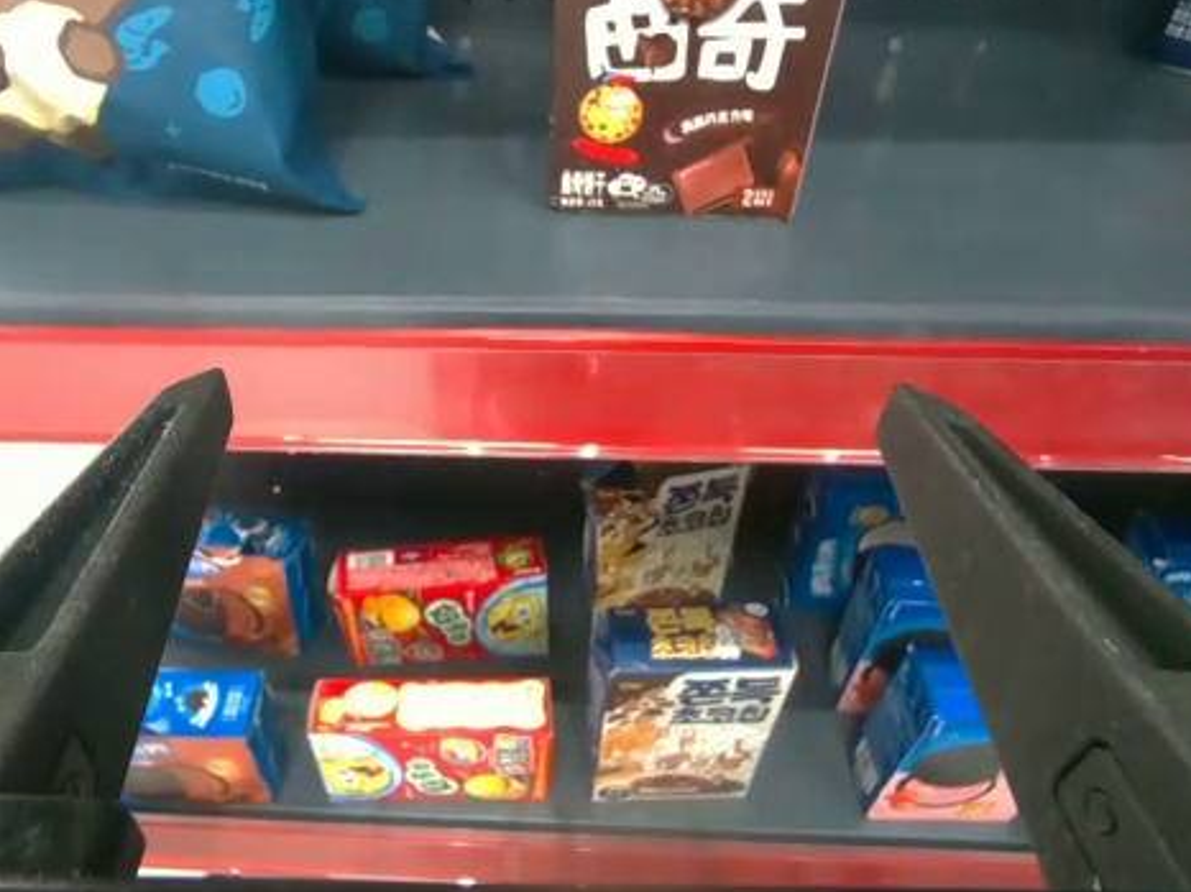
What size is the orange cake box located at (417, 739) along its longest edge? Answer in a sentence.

Based on the photo, the length of the orange cake box located at (417, 739) is estimated at 0.153 m.

